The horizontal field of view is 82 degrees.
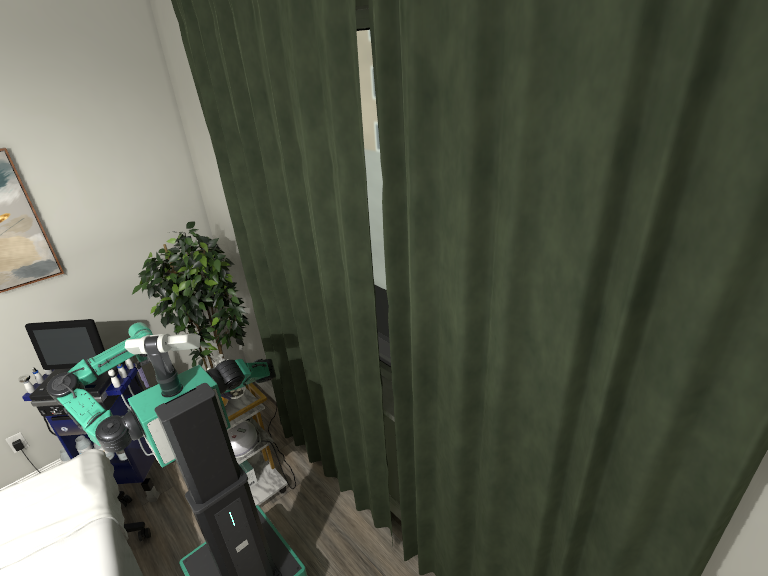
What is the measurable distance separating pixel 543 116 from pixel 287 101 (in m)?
0.95

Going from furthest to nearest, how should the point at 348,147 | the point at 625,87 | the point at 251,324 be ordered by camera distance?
the point at 251,324, the point at 348,147, the point at 625,87

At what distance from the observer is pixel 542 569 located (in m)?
1.40

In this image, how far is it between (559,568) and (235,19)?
2.03 meters

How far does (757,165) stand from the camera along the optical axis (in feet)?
2.06

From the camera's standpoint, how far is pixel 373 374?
5.792 feet

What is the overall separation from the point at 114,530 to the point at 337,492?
3.712 ft

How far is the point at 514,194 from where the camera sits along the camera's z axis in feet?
3.09

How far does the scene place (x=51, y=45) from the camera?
2040mm

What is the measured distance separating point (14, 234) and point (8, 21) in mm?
946

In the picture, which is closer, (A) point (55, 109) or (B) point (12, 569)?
(B) point (12, 569)

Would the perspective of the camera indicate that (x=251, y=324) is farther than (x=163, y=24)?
Yes

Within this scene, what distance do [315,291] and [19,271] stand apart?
1585 millimetres

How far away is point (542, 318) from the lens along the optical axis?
1.04m

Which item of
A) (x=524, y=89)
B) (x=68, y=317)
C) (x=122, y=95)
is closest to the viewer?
(x=524, y=89)

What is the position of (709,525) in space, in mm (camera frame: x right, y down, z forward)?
(654, 477, 883)

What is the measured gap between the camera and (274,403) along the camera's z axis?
313.4 cm

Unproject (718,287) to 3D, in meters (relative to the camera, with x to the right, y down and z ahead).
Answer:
(0.548, -0.001, 0.719)

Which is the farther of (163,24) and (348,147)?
(163,24)

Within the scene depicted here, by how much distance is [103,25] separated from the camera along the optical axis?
2.15 m

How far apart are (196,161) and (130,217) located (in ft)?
1.61

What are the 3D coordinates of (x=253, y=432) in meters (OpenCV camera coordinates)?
(-0.670, 0.742, 2.253)

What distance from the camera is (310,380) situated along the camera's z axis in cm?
220.1
